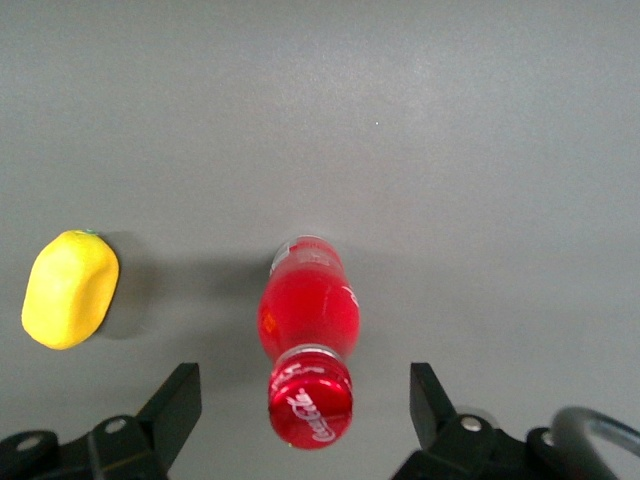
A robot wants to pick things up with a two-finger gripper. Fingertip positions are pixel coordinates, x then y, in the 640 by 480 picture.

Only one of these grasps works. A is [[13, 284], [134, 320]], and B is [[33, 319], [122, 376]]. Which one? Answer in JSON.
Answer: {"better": "A", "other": "slips"}

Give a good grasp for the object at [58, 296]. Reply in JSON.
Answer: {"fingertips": [[19, 271], [135, 298]]}

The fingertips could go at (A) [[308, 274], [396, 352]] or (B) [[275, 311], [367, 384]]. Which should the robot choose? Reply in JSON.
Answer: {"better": "B", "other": "slips"}

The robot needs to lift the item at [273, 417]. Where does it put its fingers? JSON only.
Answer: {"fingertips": [[243, 370], [371, 358]]}

